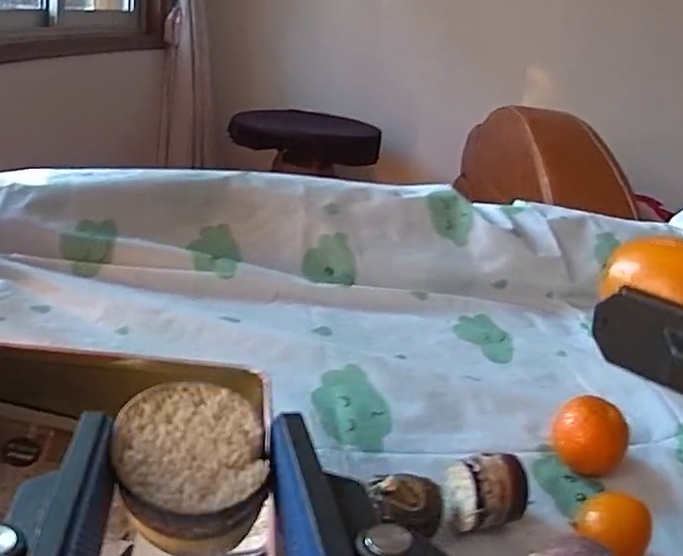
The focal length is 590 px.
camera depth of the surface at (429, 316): 0.43 m
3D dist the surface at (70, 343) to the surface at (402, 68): 2.37 m
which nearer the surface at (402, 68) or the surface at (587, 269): the surface at (587, 269)
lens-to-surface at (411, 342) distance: 0.40 m
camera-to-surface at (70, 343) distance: 0.32 m
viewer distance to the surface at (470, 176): 2.15 m
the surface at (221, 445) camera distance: 0.11 m
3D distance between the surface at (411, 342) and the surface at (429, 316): 0.04 m
